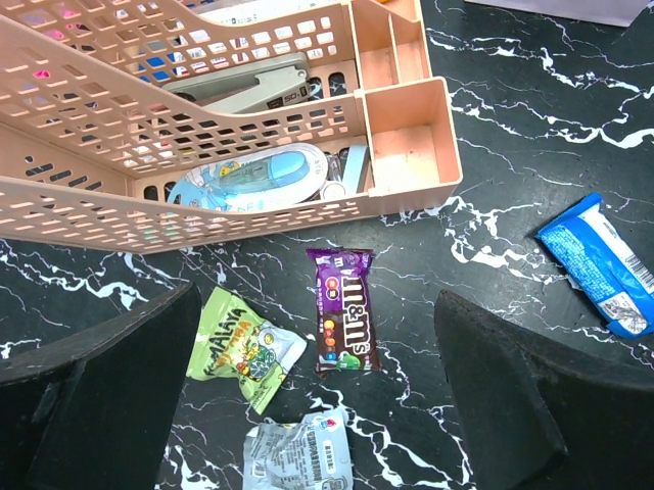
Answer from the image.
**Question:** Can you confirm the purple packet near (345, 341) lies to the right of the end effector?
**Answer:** yep

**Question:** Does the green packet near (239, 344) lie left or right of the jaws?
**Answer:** left

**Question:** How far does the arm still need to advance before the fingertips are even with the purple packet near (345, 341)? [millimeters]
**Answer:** 86mm

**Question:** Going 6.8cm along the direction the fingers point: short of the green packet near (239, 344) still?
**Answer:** yep

